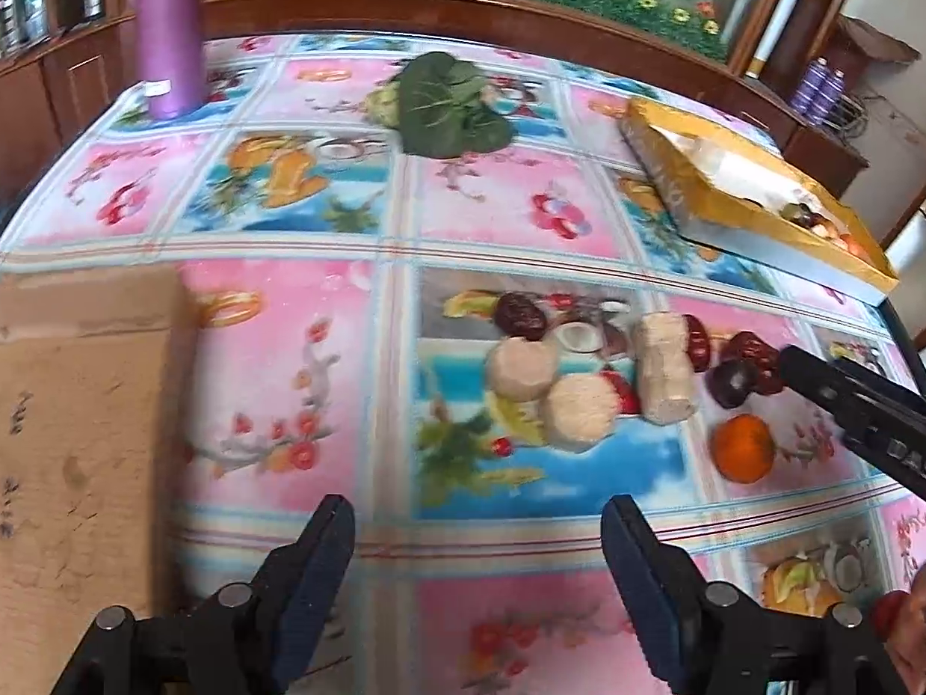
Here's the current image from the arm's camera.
**Question:** Should a planner that only sees the left half of the picture be able to grasp the cardboard box at (711, 212)?
**Answer:** no

**Question:** Which arrow key, left or right, moves a cursor on this image from the purple bottle at (810, 84) toward the beige ridged chunk at (582, 408)?
**Answer:** left

**Question:** In a mirror-image copy of this photo, is the beige ridged chunk at (582, 408) to the right or left of the purple bottle at (810, 84)?
**Answer:** right

**Question:** With depth measured from the camera, does `depth(the beige ridged chunk at (582, 408)) > depth(the purple bottle at (810, 84))` hold?
**Answer:** no

**Question:** If a sonar at the camera pinged, whose echo would come back last, the beige ridged chunk at (582, 408) or the purple bottle at (810, 84)?
**Answer:** the purple bottle

